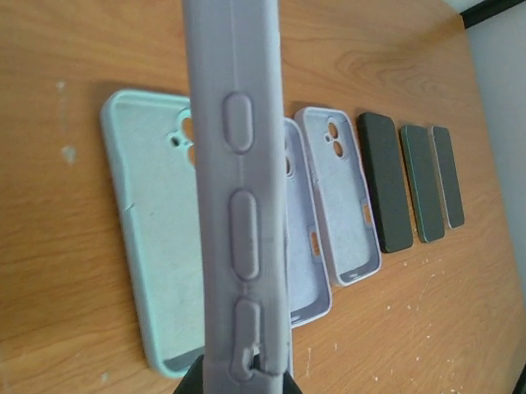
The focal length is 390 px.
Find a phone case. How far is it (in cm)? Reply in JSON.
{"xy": [350, 245], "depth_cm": 34.1}
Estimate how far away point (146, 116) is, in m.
0.214
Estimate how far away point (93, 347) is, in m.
0.179
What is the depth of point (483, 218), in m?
0.672
